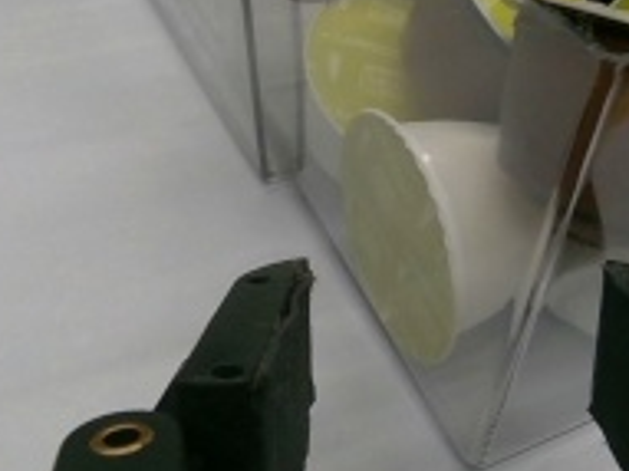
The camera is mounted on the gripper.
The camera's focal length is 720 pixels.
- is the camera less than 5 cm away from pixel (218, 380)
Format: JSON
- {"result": false}
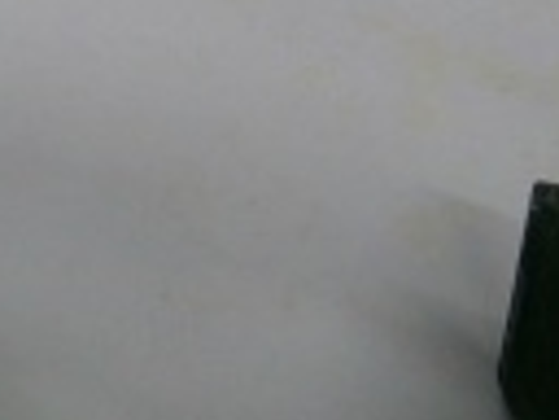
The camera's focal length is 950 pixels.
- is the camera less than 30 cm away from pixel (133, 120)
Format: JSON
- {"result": true}
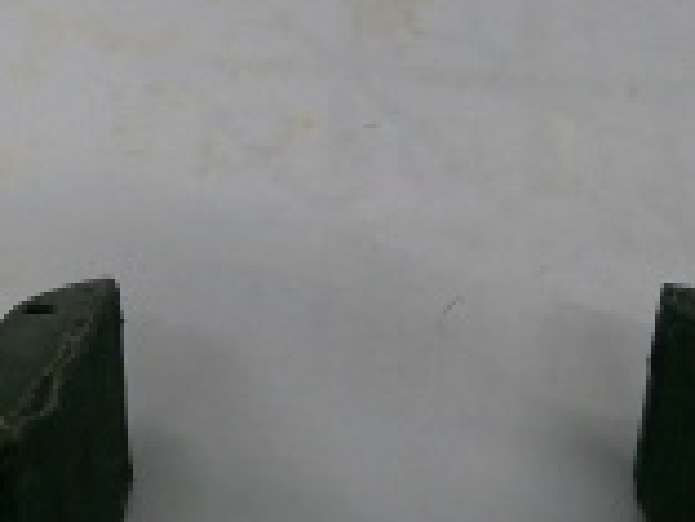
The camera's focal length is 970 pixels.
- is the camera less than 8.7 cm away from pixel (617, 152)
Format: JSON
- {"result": false}
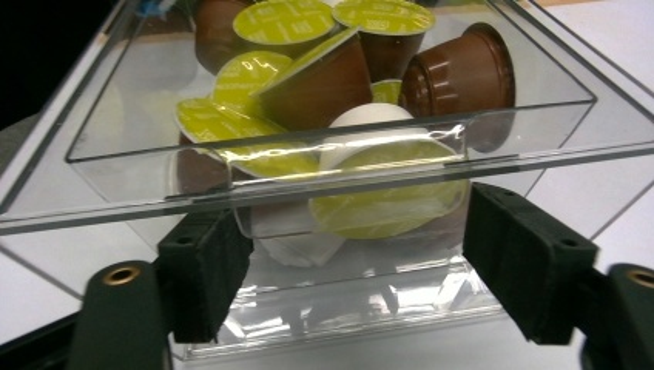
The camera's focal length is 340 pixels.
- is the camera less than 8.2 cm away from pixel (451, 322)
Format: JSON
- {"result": false}
